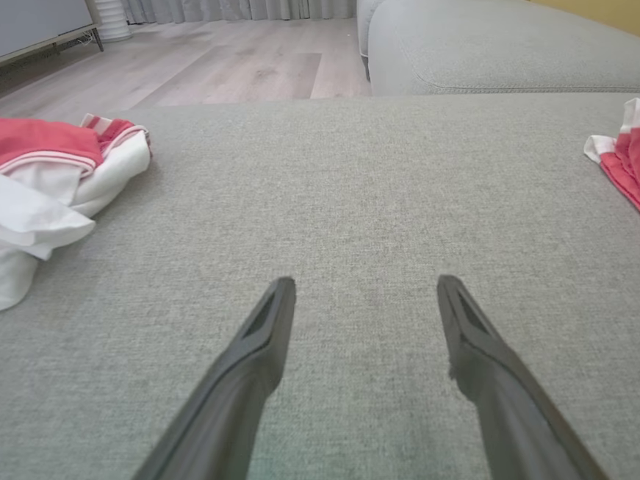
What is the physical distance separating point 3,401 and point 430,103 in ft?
1.138

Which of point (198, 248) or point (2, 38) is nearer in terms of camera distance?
point (198, 248)

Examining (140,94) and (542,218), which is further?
(140,94)

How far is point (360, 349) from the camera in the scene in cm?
13.4

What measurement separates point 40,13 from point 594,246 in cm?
273.2

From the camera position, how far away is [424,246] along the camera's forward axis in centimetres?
16.9

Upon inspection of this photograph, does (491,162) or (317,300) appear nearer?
(317,300)

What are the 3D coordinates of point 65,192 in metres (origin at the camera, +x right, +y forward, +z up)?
(-0.132, 0.203, 0.024)

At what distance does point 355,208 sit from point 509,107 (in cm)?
20.3

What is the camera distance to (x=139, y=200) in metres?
0.230

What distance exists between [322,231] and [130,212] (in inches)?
4.51

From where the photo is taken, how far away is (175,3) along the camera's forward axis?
3.323 m

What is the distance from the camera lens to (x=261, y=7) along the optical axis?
129.01 inches

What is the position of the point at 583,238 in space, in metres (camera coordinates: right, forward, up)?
(0.128, 0.160, 0.001)

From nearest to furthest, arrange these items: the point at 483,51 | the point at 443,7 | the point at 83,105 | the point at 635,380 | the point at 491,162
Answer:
the point at 635,380 < the point at 491,162 < the point at 483,51 < the point at 443,7 < the point at 83,105

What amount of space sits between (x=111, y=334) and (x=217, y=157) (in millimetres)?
146

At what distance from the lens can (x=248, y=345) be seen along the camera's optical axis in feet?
0.260

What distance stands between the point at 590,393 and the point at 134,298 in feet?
0.611

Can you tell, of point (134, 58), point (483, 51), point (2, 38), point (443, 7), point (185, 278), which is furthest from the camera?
point (134, 58)

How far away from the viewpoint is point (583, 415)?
4.15 inches

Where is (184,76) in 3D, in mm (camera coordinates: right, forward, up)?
(-668, 1914, 818)

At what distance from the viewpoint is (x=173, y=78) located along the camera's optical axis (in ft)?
6.234

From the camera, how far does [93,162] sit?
21.8 cm
